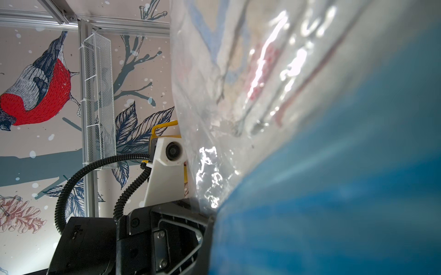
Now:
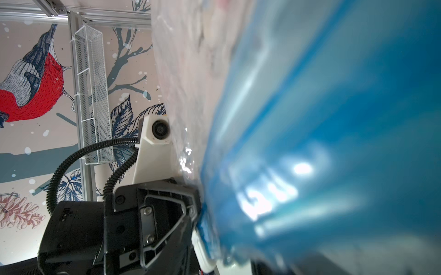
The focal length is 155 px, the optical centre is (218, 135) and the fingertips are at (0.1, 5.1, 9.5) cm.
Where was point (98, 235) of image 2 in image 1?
[106, 254]
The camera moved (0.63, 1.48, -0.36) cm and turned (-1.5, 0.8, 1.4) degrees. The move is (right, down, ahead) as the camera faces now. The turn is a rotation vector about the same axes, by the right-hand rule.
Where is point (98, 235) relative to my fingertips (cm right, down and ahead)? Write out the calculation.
In image 1: (106, 254)
Lens distortion: small, but non-square pixels can throw off triangulation
Estimated depth ≈ 17.7 cm
Right of the camera ≈ -13.8 cm
Down from the camera ≈ 10.7 cm
Offset = (right, down, depth) − fingertips = (-13.8, 10.7, 17.7) − (0.1, 5.1, 9.5) = (-13.9, 5.6, 8.2) cm
Between the fingers? no
